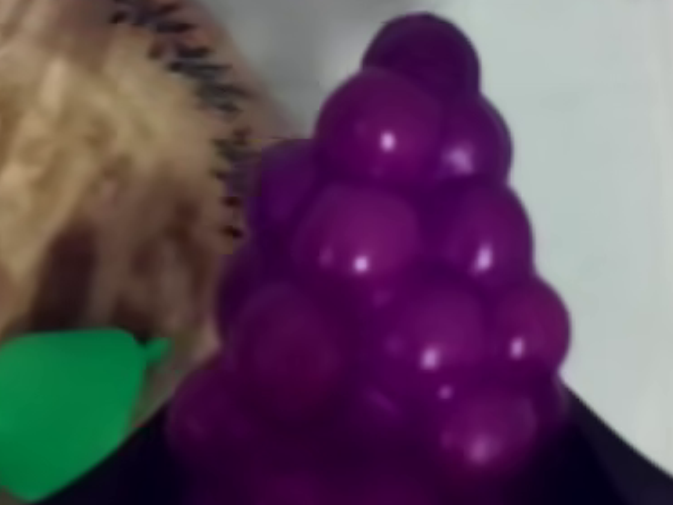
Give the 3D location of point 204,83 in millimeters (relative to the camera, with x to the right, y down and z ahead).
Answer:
(-56, -70, 285)

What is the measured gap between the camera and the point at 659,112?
0.36 m

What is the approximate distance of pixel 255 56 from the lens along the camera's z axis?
0.30 meters

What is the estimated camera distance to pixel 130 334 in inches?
10.90

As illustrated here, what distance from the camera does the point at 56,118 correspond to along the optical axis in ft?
0.90

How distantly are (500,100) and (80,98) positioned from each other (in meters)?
0.20

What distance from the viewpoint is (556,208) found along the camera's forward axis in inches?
13.61

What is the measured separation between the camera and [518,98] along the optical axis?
13.15 inches

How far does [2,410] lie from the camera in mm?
232

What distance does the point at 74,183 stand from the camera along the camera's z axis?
0.912 ft

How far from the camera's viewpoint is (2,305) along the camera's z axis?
0.27 metres

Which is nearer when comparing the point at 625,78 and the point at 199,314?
the point at 199,314

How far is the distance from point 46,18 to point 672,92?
330 mm

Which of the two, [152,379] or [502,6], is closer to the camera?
[152,379]

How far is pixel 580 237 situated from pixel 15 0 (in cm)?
29.5

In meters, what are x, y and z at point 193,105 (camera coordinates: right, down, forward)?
(-0.060, -0.061, 0.285)

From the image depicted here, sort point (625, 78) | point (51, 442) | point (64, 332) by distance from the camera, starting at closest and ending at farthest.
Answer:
point (51, 442) < point (64, 332) < point (625, 78)

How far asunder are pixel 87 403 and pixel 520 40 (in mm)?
260

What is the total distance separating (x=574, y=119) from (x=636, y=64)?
5.6cm

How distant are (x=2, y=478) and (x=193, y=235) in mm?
128

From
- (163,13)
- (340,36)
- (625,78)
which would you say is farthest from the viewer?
(625,78)

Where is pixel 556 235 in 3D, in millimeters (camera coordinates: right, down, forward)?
(112, -9, 347)

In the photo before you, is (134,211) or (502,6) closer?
(134,211)
